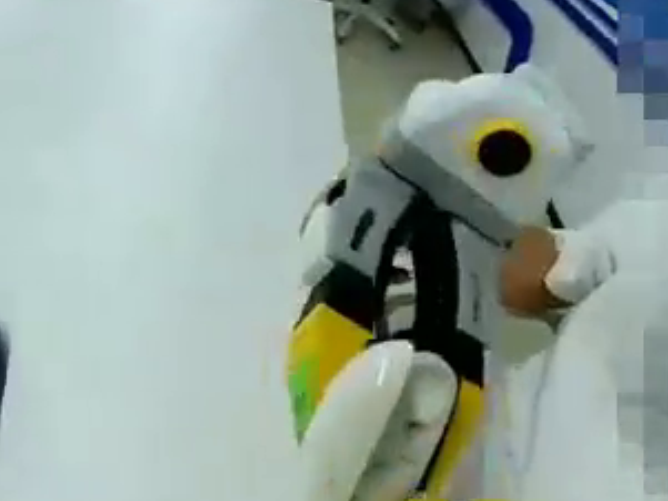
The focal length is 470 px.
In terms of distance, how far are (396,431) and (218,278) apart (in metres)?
0.261

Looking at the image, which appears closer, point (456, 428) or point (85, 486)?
point (456, 428)

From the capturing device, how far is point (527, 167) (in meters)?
0.174

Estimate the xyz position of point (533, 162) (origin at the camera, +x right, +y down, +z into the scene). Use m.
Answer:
(0.078, -0.036, 0.172)

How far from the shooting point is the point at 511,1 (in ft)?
7.158

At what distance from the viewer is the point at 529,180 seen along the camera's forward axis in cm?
17.7

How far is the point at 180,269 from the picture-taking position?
352mm

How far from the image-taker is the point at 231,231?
0.387 metres

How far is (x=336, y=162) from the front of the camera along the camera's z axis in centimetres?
47.8

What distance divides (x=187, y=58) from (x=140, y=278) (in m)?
0.330

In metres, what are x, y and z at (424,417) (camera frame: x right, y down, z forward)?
(0.024, 0.046, 0.121)

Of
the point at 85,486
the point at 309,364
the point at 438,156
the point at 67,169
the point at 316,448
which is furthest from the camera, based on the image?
the point at 67,169

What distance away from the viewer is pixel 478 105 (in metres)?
0.163

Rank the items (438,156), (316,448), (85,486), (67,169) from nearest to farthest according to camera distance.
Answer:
1. (316,448)
2. (438,156)
3. (85,486)
4. (67,169)

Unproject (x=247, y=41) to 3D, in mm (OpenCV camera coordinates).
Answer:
(-134, -288, 603)

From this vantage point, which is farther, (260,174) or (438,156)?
(260,174)

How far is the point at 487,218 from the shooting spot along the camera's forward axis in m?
0.194

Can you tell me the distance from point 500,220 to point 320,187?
273 millimetres

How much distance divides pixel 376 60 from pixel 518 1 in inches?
32.98

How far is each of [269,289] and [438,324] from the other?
0.208 meters

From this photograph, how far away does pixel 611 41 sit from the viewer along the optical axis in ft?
4.848

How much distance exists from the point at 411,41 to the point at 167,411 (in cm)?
271.0
